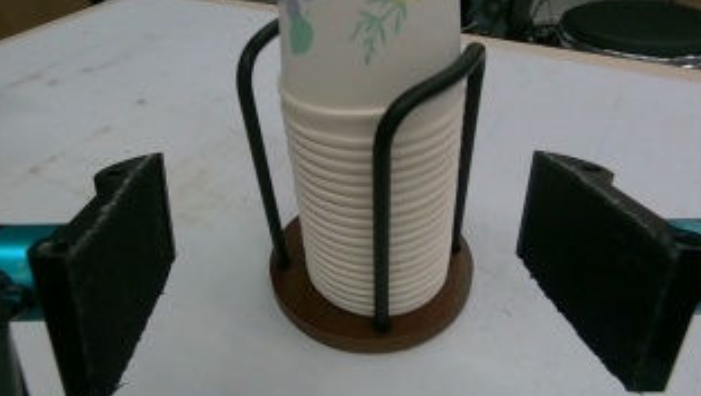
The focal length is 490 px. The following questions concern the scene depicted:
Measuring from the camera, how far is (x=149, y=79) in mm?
480

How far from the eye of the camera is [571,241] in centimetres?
9.8

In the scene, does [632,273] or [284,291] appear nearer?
[632,273]

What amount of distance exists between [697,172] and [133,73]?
49.0 centimetres

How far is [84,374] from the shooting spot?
0.232ft

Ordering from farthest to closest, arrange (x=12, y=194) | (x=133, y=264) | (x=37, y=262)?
(x=12, y=194), (x=133, y=264), (x=37, y=262)

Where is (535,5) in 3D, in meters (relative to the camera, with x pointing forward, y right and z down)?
(2.107, 0.761, -0.796)

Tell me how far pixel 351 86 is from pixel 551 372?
0.155 metres

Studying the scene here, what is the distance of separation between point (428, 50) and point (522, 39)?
196.7 centimetres

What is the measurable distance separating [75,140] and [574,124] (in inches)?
15.61

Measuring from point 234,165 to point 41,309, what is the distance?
0.292 meters

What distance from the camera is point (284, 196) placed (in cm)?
32.3

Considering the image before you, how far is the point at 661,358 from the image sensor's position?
0.265 ft

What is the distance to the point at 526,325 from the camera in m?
0.241

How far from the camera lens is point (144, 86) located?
46.8cm

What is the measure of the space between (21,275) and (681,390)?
0.246m

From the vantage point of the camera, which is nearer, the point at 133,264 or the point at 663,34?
the point at 133,264

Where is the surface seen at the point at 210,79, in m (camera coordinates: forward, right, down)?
(0.473, -0.139, -0.116)

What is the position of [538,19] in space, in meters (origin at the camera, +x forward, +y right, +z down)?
(2.109, 0.771, -0.740)

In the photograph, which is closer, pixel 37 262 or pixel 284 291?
pixel 37 262

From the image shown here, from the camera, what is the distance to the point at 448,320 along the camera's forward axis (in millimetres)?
236

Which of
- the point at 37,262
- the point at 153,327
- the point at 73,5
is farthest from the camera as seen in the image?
the point at 73,5

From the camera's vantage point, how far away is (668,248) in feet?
0.247
